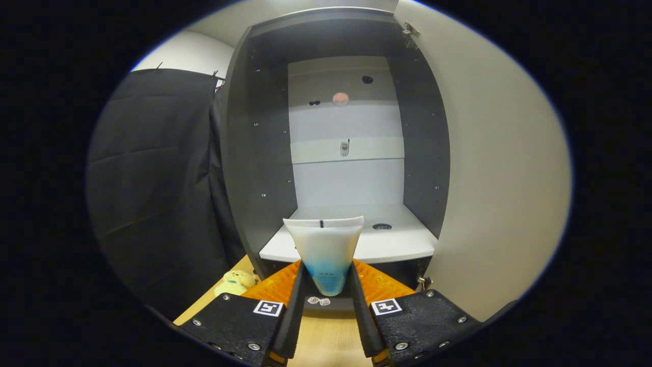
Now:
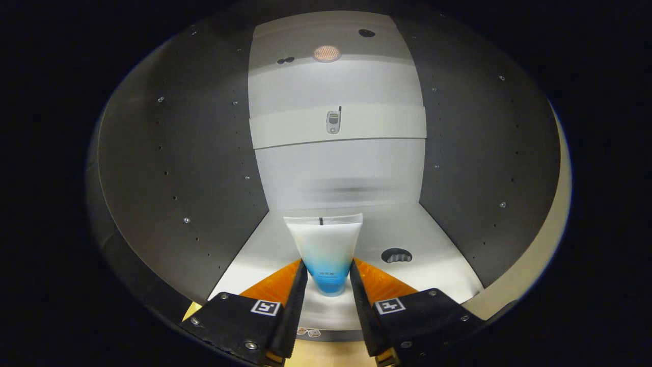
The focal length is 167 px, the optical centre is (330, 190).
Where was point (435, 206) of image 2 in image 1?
[411, 202]
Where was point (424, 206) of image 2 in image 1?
[405, 204]
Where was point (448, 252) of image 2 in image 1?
[417, 226]
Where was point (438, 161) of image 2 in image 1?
[411, 172]
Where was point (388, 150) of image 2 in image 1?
[379, 166]
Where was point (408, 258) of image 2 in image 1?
[389, 227]
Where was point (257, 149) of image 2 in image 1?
[295, 164]
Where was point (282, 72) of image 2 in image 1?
[312, 111]
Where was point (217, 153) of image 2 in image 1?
[275, 162]
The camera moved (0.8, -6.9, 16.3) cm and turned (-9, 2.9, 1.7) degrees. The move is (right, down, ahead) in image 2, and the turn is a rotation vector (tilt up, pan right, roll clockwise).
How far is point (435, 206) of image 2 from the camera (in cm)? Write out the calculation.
Same point in image 1: (411, 202)
Lens distortion: too large to triangulate
Estimated depth: about 26.1 cm
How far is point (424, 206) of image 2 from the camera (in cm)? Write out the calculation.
Same point in image 1: (405, 204)
Lens distortion: too large to triangulate
Estimated depth: about 30.4 cm
